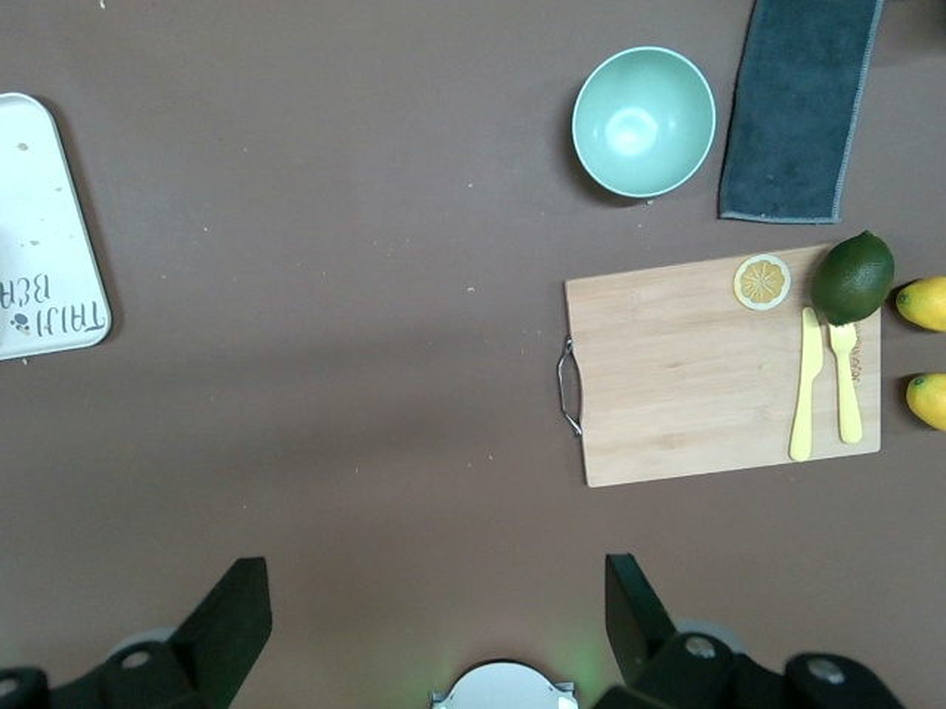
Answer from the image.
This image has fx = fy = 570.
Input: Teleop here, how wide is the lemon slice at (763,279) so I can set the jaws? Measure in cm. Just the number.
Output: 5.9
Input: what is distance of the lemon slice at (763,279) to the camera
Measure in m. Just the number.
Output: 0.599
